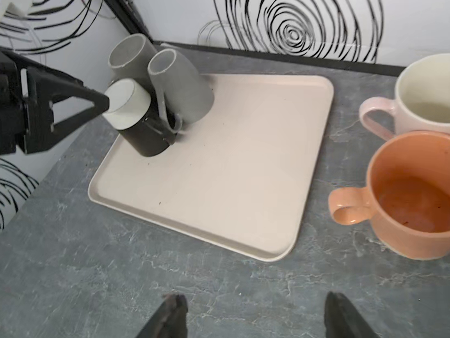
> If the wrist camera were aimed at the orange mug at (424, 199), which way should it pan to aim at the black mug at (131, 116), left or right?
Left.
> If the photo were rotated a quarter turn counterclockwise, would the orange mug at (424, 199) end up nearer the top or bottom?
Top.
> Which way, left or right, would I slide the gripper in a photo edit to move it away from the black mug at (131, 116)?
Right.
